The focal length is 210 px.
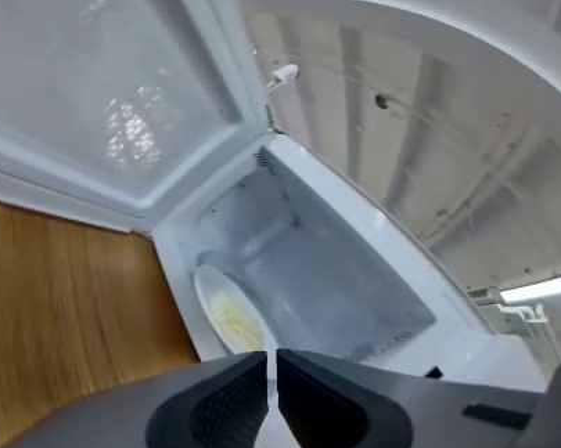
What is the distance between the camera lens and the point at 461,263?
10.826ft

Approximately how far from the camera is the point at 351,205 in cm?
21.7

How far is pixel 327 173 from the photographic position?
0.239 m

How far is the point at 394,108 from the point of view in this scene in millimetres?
2828

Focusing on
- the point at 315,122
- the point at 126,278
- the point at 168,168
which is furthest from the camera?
the point at 315,122

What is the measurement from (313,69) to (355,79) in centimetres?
108.9

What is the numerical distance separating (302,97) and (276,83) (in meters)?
4.784

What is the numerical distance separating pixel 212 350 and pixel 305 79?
5294 millimetres

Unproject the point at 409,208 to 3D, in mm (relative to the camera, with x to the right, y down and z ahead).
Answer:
(2826, -397, 4259)

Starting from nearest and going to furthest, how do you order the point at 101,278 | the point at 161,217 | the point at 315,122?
the point at 101,278
the point at 161,217
the point at 315,122

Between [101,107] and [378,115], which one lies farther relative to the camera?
[378,115]

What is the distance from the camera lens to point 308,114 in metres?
5.212

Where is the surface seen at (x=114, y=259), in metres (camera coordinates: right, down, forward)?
(-0.177, 0.034, 0.185)

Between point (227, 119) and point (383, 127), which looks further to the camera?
point (383, 127)

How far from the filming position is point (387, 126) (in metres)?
3.427

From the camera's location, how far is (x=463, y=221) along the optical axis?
284.1 centimetres

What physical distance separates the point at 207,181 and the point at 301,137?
6.580 meters

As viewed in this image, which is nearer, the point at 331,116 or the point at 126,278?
the point at 126,278

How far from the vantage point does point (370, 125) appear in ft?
12.438

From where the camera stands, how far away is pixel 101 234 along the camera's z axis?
188 mm

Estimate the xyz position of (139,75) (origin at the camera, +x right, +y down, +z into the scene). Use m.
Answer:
(-0.102, -0.114, 0.122)

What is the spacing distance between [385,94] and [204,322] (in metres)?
2.953

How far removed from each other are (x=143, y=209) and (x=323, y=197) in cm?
21.4
